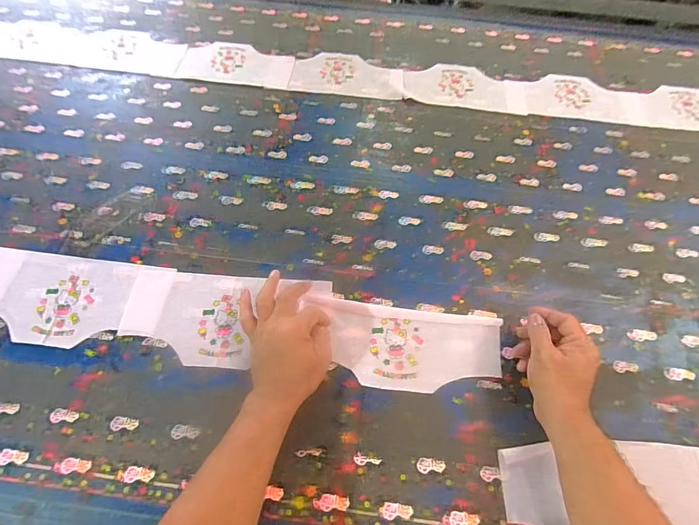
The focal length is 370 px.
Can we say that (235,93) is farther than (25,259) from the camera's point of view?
Yes

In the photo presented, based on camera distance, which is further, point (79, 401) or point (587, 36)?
point (587, 36)

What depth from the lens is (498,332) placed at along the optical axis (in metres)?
0.533

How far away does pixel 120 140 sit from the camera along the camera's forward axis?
2.316 ft

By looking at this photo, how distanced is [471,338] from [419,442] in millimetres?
156

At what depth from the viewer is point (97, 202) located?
0.631 m

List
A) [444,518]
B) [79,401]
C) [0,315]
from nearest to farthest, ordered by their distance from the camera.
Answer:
[444,518] < [79,401] < [0,315]

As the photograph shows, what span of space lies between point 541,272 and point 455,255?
0.135m

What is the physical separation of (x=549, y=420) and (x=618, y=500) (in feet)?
0.313

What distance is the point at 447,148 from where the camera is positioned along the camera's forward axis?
27.99 inches

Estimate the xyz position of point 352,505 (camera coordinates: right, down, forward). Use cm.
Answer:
(0.3, 28.0, 43.1)

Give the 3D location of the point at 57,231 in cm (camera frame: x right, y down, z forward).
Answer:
(-47.0, -5.0, 60.1)

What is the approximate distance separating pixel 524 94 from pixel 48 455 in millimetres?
998

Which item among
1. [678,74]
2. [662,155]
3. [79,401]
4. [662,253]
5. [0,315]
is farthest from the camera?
[678,74]

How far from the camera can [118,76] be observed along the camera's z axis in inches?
31.41

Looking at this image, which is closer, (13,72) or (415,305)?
(415,305)

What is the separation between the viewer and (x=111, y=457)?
1.467ft

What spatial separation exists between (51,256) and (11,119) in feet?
1.226

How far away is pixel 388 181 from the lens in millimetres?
666

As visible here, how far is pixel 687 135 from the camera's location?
0.748 m

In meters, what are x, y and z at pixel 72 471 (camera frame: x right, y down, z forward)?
(-0.327, 0.247, 0.441)

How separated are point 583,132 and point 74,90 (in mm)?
1048

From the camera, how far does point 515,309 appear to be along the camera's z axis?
0.555 metres
